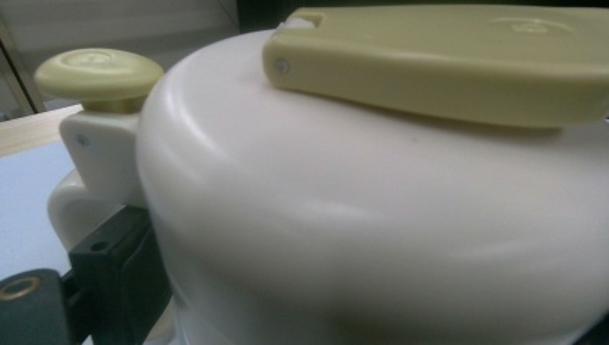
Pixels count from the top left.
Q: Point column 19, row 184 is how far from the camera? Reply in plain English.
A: Point column 19, row 184 appears at a camera distance of 18.7 cm.
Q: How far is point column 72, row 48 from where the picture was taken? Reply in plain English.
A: Measured from the camera, point column 72, row 48 is 109.3 cm away.
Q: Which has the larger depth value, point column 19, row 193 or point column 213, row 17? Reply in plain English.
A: Out of point column 19, row 193 and point column 213, row 17, the one further from the camera is point column 213, row 17.
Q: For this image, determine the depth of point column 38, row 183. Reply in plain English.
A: The camera depth at point column 38, row 183 is 19.0 cm.
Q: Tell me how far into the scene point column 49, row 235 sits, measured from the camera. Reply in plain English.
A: The distance from the camera to point column 49, row 235 is 16.1 cm.
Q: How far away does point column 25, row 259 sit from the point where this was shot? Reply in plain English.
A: The distance between the lens and point column 25, row 259 is 14.9 cm.
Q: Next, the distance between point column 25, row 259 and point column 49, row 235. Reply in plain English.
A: In the real scene, point column 25, row 259 and point column 49, row 235 are separated by 1.5 cm, point to point.
